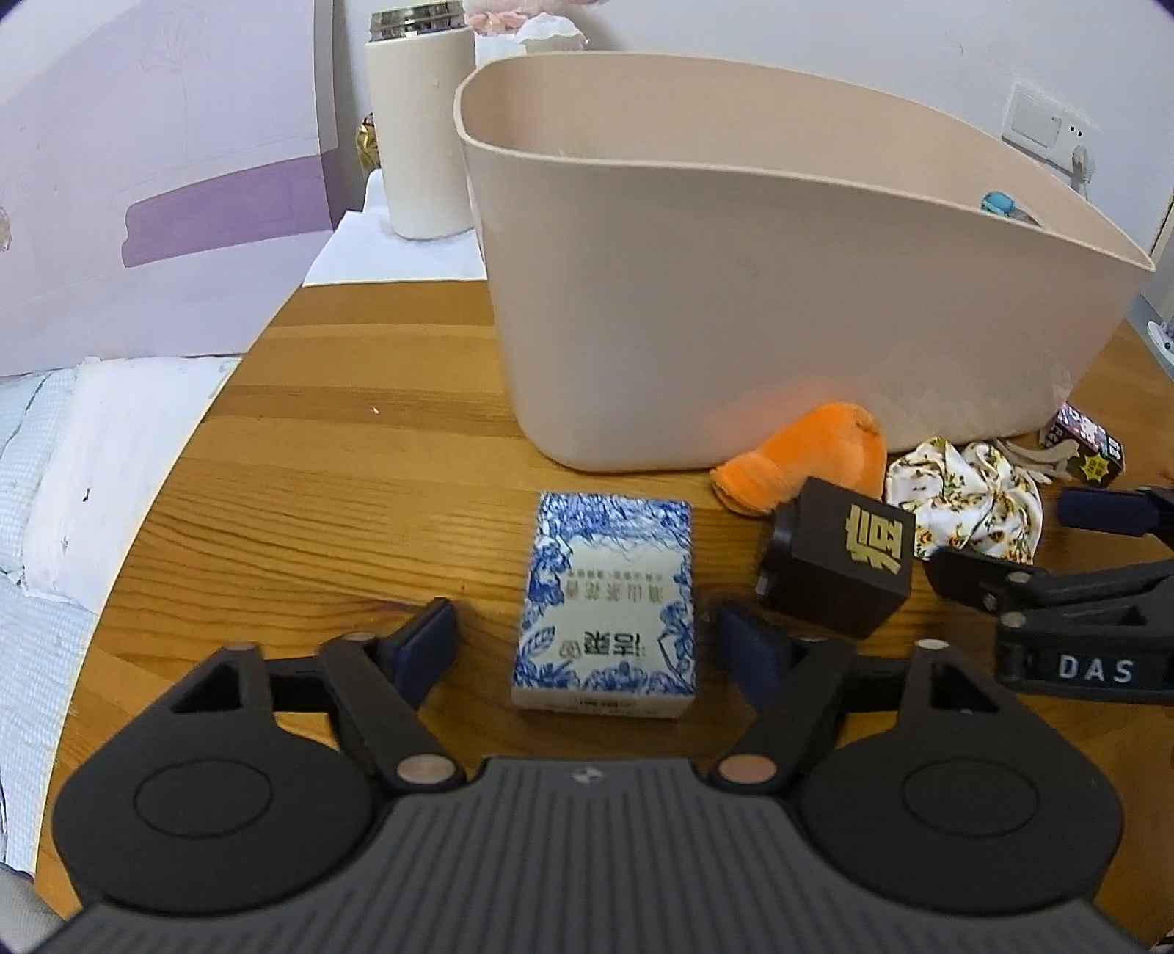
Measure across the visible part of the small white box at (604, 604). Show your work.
Real size ≈ 4.5 cm
Opposite edges: (525, 598), (692, 611)
Size in the image = √((692 - 525)² + (611 - 598)²) = 168 px
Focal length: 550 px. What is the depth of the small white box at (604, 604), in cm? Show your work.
Distance = focal length × real size / size in the image = 550 × 4.5 / 168 = 14.7 cm
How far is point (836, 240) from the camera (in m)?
0.111
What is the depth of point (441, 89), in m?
0.240
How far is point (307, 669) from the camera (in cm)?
8.6
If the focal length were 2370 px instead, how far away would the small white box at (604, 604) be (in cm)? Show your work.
Distance = focal length × real size / size in the image = 2370 × 4.5 / 168 = 63.5 cm
